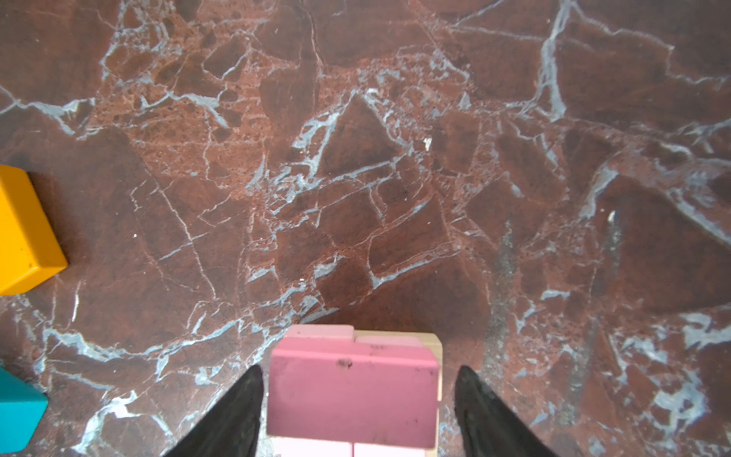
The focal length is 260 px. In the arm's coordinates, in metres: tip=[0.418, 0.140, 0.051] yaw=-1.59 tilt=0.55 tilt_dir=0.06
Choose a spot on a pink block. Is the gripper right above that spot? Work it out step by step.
Pink block: at (355, 391)
Going straight down, the gripper lands at: (353, 377)
Offset right in the image ~ 0.001 m
Offset up in the image ~ -0.002 m
Image right, in the arm's axes = (cos(yaw), sin(yaw)) = (cos(-1.59), sin(-1.59)) = (-0.019, -1.000)
Image up, in the arm's axes = (-sin(yaw), cos(yaw)) = (1.000, -0.019)
Move = offset right * image right + offset up * image up = 0.001 * (-0.019, -1.000) + (-0.002) * (1.000, -0.019) = (-0.002, -0.001) m
Target = tip + move = (0.418, 0.140) + (-0.002, -0.001) = (0.416, 0.139) m
Length of the move = sqrt((-0.002)**2 + (-0.001)**2) = 0.002 m
Lined up (within 0.02 m)? 0.002 < 0.02, so yes
